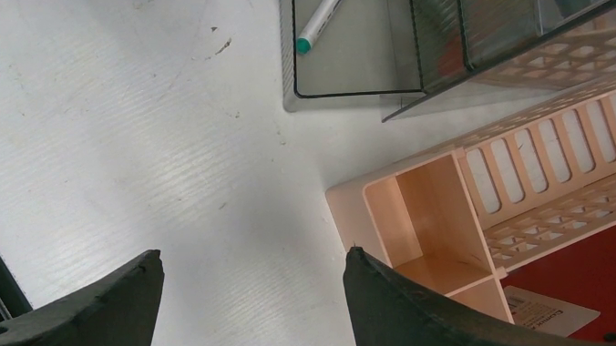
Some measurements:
Would at least one of these be false in the camera view: 'the white label at 548,310 is right of the gripper', 'the gripper is left of the white label at 548,310'? Format: JSON
=> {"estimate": "no"}
If you cut the photo in half but wanted to keep the white label at 548,310, which half would you keep, right or left? Format: JSON
=> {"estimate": "right"}
